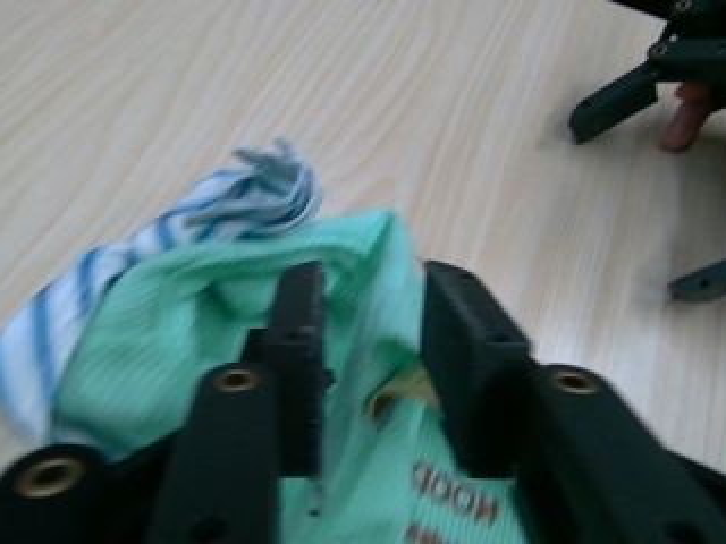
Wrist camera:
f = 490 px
point (7, 121) depth (from camera): 219mm.
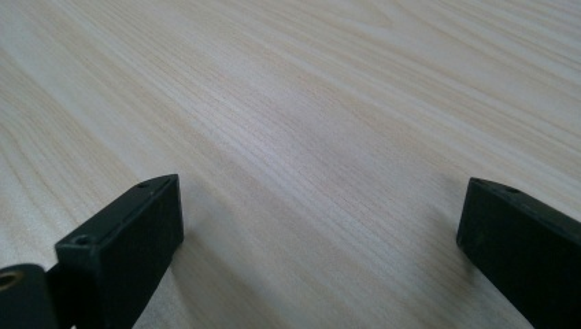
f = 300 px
point (520, 62) depth (from camera): 135mm.
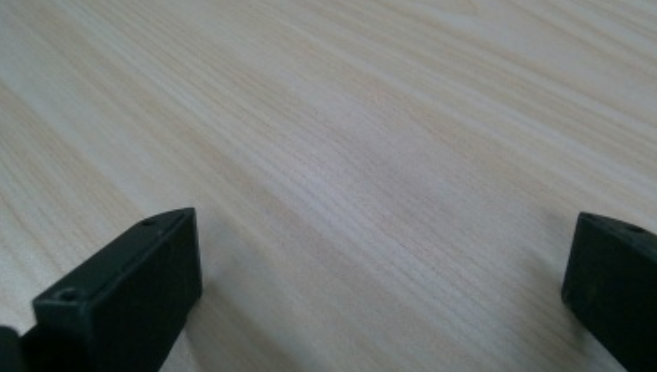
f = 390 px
point (165, 369) depth (from camera): 91mm.
